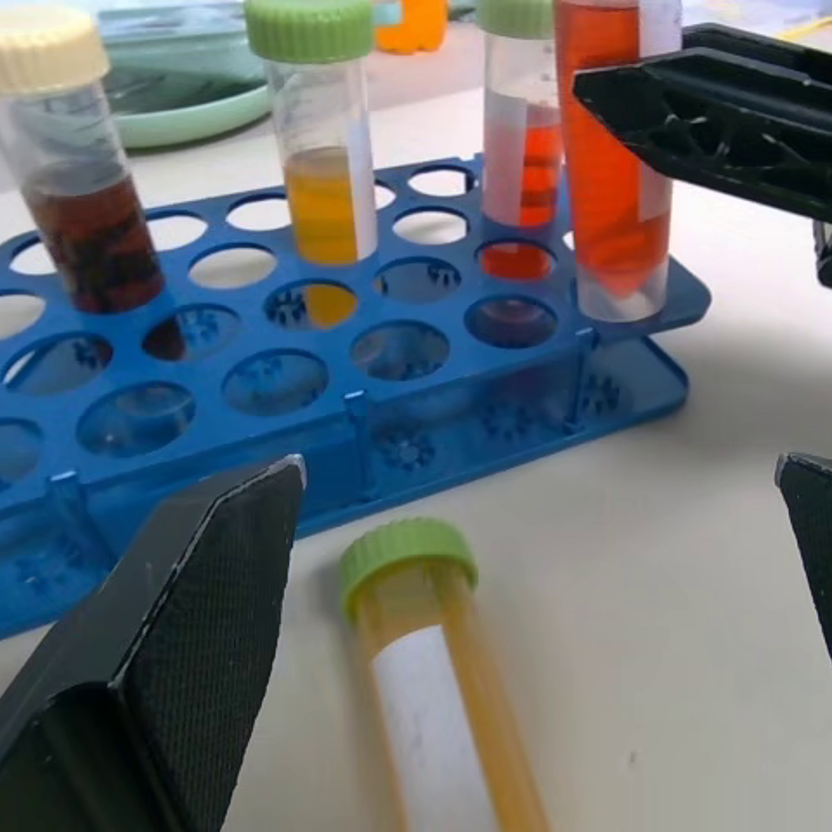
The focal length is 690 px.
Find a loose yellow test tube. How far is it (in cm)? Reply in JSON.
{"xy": [435, 692], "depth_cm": 14.4}
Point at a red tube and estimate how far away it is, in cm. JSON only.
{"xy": [520, 156], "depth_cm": 23.2}
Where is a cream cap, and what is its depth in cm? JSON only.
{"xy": [25, 52], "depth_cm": 16.0}
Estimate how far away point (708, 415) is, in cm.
23.7
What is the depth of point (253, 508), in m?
0.08
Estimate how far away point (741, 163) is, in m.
0.15
